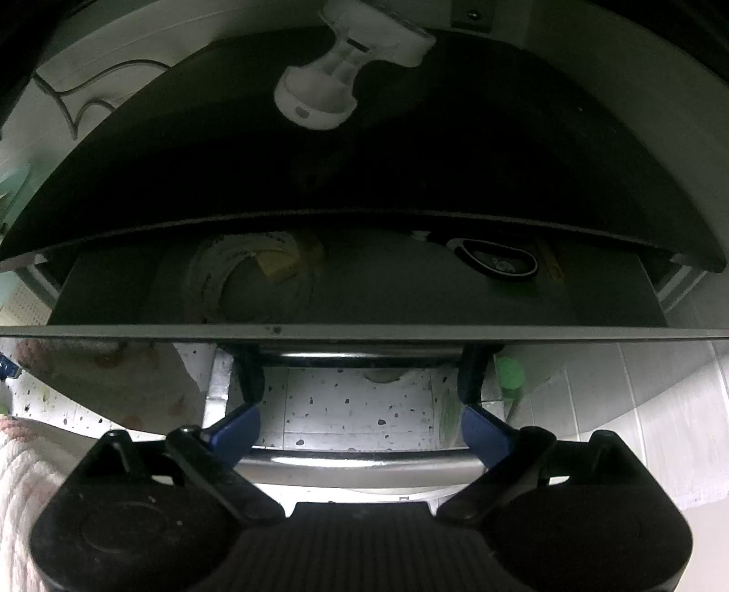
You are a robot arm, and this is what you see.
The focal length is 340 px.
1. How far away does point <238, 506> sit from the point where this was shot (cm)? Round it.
6
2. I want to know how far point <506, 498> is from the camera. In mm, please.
64
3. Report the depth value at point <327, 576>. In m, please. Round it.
0.04
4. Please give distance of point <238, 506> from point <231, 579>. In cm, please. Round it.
2
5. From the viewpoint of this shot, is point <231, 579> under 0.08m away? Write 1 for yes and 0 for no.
1
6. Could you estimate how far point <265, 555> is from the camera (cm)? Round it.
5
